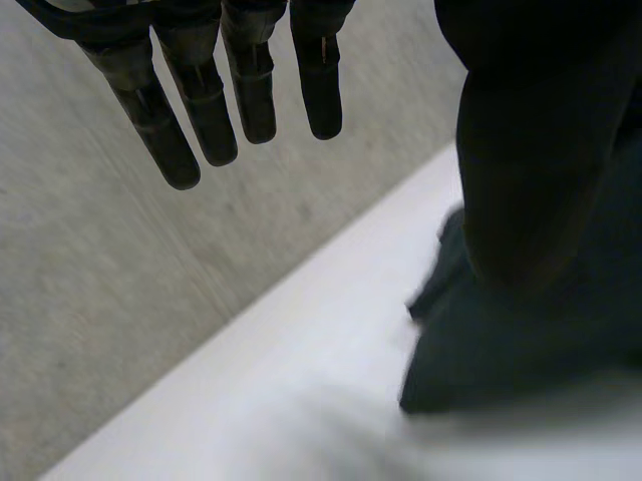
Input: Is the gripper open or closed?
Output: Open
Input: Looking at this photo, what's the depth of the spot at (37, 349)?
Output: Maybe 19.3 inches.
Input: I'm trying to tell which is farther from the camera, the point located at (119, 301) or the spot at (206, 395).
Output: It's the point located at (119, 301).
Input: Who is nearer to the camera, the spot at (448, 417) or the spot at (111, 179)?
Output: The spot at (448, 417) is nearer.
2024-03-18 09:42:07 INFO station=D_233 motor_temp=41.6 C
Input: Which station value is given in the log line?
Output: The station value is D_233.
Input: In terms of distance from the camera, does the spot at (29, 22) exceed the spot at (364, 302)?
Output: yes
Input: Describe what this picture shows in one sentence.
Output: A black robotic hand is held above a white surface with dark cloth on it, with a grey, speckled floor beyond the edge.
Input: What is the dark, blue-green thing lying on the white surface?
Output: A piece of cloth
